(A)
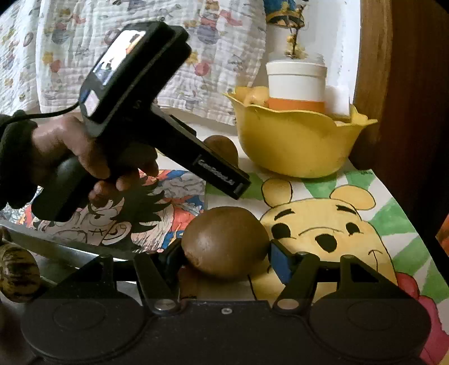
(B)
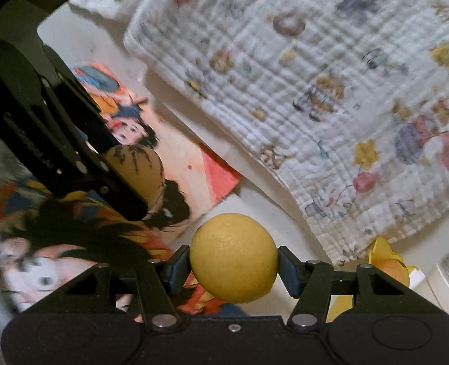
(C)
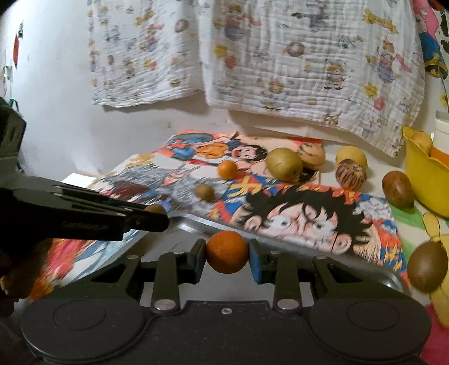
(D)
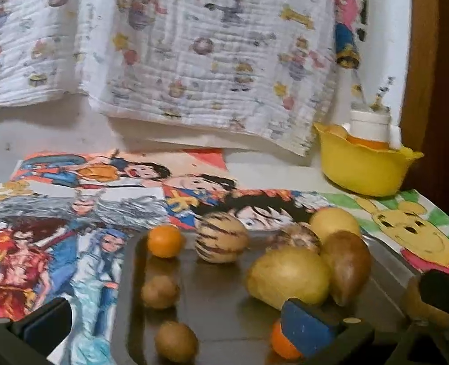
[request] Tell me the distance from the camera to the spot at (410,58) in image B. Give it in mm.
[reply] 166 mm
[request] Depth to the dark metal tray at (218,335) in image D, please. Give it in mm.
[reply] 228 mm
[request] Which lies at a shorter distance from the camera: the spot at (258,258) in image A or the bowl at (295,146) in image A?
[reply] the spot at (258,258) in image A
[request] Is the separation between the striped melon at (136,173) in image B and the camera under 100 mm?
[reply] no
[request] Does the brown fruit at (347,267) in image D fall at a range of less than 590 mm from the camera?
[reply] yes
